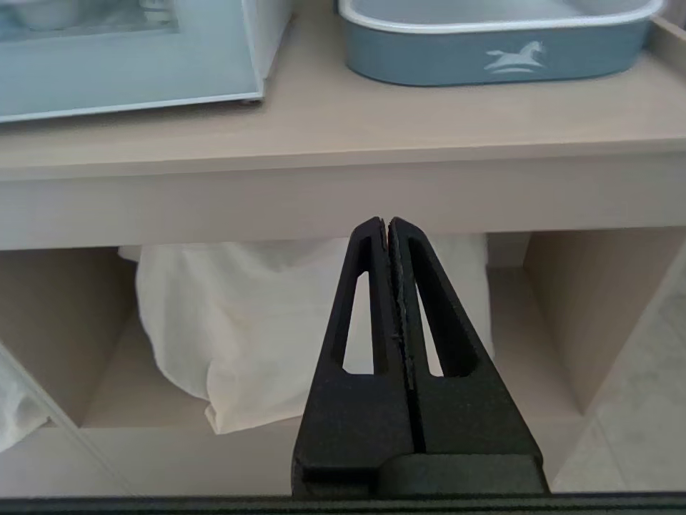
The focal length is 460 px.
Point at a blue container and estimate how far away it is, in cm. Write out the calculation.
Pixel: (421, 41)
Opposite edges: (346, 42), (643, 42)
Size in pixels = 643 - 346 = 297 px
Real size ≈ 31.1 cm
Depth = focal length * real size / size in pixels = 460 * 31.1 / 297 = 48.2 cm
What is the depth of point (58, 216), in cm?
45.1
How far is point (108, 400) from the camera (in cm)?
78.9
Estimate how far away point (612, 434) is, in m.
1.142
